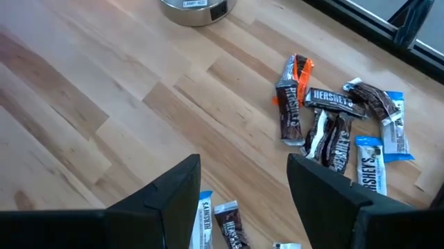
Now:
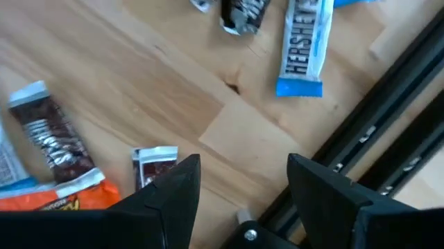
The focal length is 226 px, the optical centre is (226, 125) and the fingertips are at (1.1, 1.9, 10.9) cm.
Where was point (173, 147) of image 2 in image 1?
[298, 244]
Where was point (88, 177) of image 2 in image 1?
out of view
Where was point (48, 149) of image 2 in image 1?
[232, 238]
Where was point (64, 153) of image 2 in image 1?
[238, 243]
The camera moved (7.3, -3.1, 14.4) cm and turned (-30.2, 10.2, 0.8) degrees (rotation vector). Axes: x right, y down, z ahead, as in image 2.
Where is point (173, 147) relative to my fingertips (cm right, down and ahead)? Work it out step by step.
Match in image 1: (298, 244)
Lens distortion: small
Without the rotation = (298, 244) rotated by (30.2, -10.2, -0.8) degrees = (250, 113)
Shift in x = 250 - 173 = 77 px
Pixels from centre = 250 - 226 = 24 px
Depth = (focal length * move right - pixels from centre * move ahead) / shift = (226 * 7.3 - 24 * 14.4) / 77 = (1649.8 - 345.6) / 77 = 1304.2 / 77 = 16.9 cm
Right of the camera = (x - centre x) * depth / focal length = (173 - 226) * 16.9 / 226 = -4.0 cm
Down from the camera = (y - centre y) * depth / focal length = (147 - 125) * 16.9 / 226 = 1.6 cm
Offset = (right, down, depth) - fingertips = (-4.0, 1.6, 16.9) - (1.1, 1.9, 10.9) = (-5.1, -0.3, 6.0) cm
If I closed now, would that point be between the fingertips? no
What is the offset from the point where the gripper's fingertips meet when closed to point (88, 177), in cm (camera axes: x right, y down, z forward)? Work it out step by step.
Match in image 1: out of view, so can't triangulate
Estimated depth ≈ 15.2 cm
Right of the camera = (x - centre x) * depth / focal length = (88 - 226) * 15.2 / 226 = -9.3 cm
Down from the camera = (y - centre y) * depth / focal length = (177 - 125) * 15.2 / 226 = 3.5 cm
Offset = (right, down, depth) - fingertips = (-9.3, 3.5, 15.2) - (1.1, 1.9, 10.9) = (-10.4, 1.6, 4.3) cm
If I closed now, would that point be between the fingertips? no
